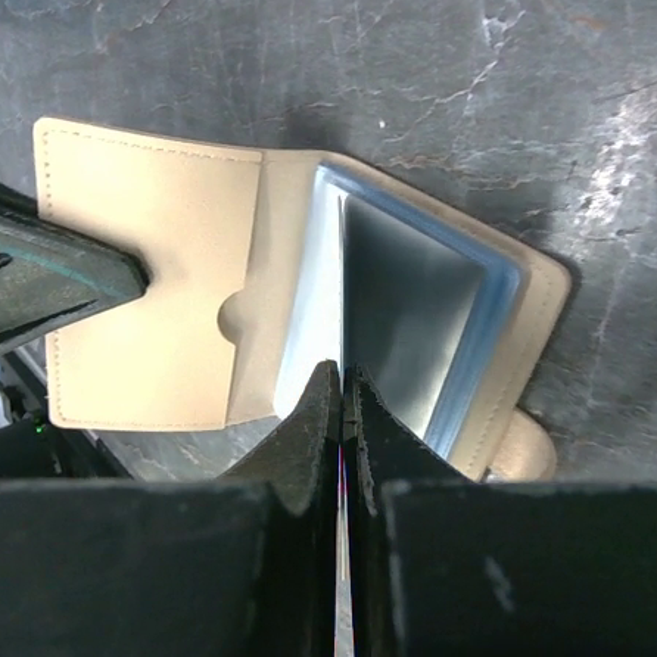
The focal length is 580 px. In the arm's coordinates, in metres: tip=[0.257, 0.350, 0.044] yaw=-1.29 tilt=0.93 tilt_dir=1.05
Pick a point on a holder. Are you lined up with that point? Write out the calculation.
Holder: pixel (183, 270)
Going straight down, the gripper lands at: (380, 360)
Error right in the image ≈ -0.053 m
Error up in the image ≈ 0.023 m
Image right, in the arm's axes = (cos(yaw), sin(yaw)) = (cos(-1.29), sin(-1.29)) = (0.277, -0.961)
Image up, in the arm's axes = (-sin(yaw), cos(yaw)) = (0.961, 0.277)
Move = error right * image right + error up * image up = -0.053 * (0.277, -0.961) + 0.023 * (0.961, 0.277) = (0.007, 0.057) m
Goal = tip + move = (0.257, 0.350) + (0.007, 0.057) = (0.264, 0.407) m
Distance to move = sqrt(0.007^2 + 0.057^2) = 0.057 m
Lined up (within 0.02 m)? 0.057 >= 0.02, so no
